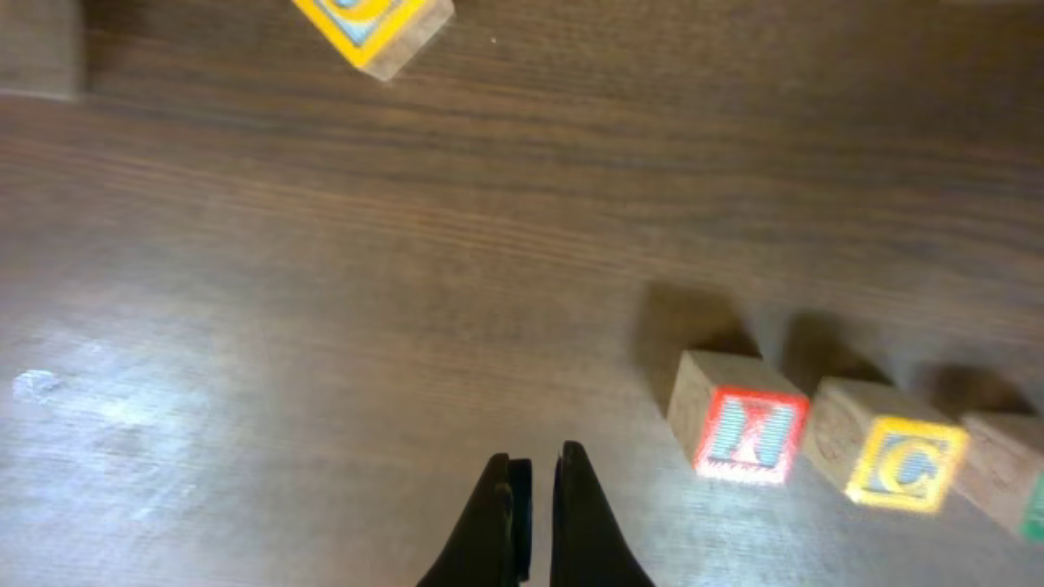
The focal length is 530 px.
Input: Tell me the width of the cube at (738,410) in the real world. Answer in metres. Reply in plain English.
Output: It's about 0.040 m across.
